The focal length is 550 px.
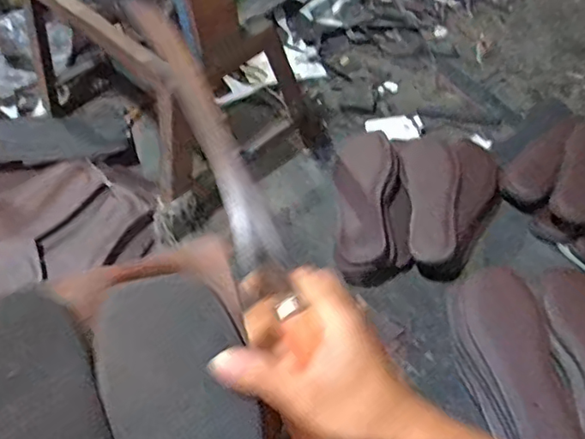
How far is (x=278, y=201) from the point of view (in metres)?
0.919

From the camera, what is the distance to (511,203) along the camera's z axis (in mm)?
882

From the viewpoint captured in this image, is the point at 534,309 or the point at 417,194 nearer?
the point at 534,309

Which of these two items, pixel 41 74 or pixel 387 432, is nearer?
pixel 387 432

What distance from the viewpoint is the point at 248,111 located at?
115.6 cm

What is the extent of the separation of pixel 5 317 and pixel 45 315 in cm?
2.3

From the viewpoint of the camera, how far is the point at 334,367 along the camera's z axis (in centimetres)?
34.9

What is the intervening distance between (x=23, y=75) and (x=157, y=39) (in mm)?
504

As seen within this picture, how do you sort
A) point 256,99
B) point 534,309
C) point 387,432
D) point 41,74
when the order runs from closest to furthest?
point 387,432, point 534,309, point 41,74, point 256,99

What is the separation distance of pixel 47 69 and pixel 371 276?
694 millimetres

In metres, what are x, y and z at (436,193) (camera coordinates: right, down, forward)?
(0.219, -0.040, 0.839)

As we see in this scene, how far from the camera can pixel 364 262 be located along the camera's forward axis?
30.48 inches

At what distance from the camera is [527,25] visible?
1198 millimetres

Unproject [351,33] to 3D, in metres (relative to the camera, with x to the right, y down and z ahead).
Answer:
(0.130, -0.414, 1.220)

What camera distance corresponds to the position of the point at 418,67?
115.3cm

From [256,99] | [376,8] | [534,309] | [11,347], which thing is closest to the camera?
[11,347]

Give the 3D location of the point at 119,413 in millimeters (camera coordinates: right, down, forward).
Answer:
(-107, 120, 341)

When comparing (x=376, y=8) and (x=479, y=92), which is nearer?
(x=479, y=92)

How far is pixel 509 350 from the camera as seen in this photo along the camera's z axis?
0.649 m

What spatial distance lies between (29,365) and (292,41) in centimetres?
101.8

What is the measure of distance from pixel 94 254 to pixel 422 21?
2.895 ft

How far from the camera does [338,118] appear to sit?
1.061 m

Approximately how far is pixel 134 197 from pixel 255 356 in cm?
58.6
